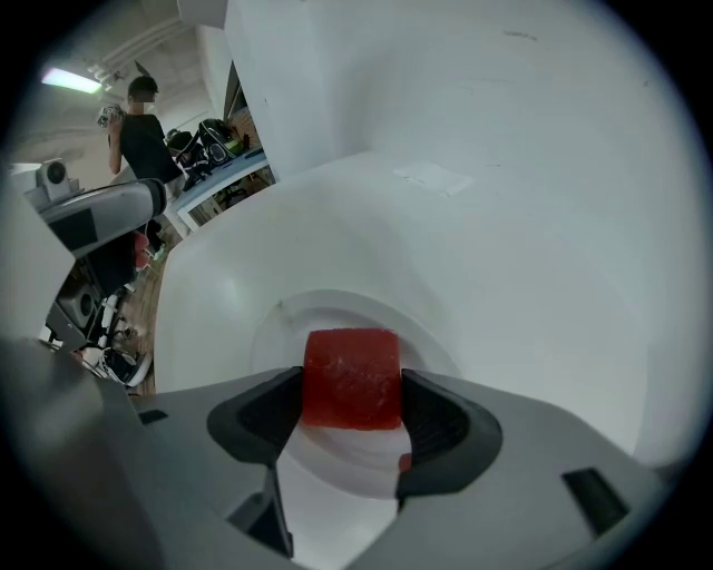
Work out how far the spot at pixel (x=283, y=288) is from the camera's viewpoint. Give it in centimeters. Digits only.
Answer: 17.6
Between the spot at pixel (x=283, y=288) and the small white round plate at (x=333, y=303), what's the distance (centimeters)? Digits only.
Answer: 6.8
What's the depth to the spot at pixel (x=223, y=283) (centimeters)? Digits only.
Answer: 19.7
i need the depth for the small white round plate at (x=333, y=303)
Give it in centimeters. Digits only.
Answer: 14.5
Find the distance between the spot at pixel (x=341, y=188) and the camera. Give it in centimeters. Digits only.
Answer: 27.7
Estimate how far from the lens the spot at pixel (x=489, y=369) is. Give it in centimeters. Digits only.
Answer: 10.5
